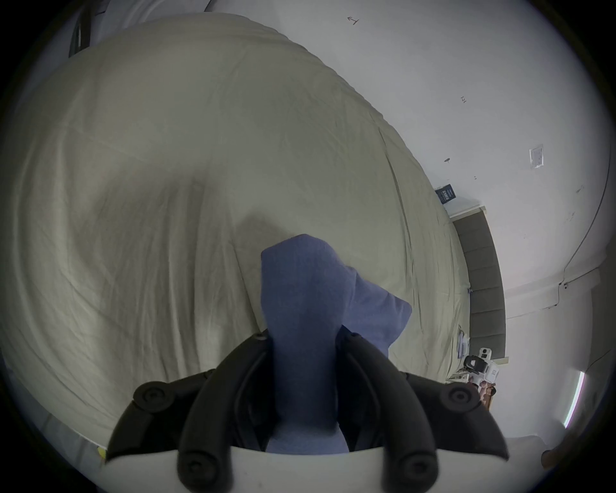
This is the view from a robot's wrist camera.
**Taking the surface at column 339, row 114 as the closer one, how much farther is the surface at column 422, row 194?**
Roughly 0.295 m.

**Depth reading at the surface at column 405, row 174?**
Roughly 0.555 m.

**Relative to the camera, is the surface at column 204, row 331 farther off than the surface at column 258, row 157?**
No.

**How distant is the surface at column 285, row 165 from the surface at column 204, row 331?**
Roughly 0.205 m.

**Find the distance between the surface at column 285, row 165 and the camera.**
Roughly 0.217 m.

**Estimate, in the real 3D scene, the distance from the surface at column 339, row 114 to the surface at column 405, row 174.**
Roughly 0.331 m.

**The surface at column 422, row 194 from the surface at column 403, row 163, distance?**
Roughly 0.173 m.

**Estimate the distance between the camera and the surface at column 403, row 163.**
Roughly 0.591 m.

